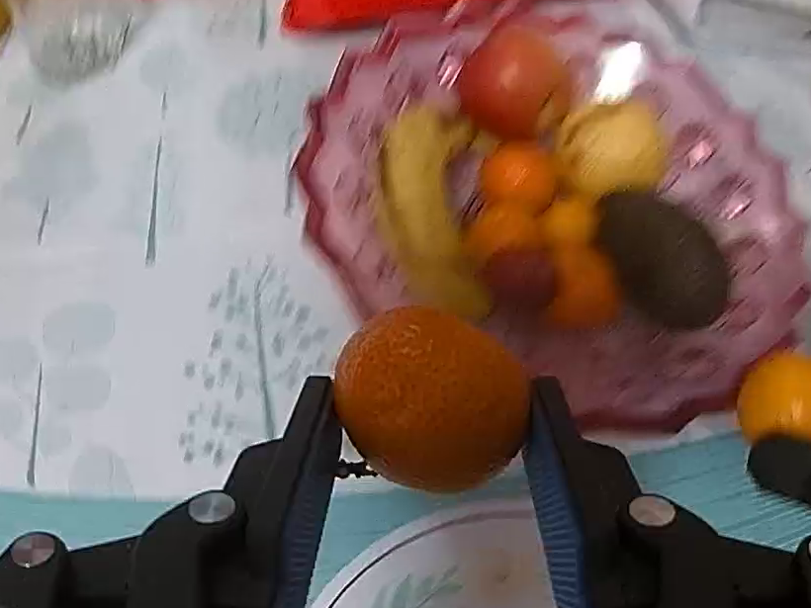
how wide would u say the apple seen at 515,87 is 2.4 inches.
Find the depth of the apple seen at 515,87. 12.7 inches.
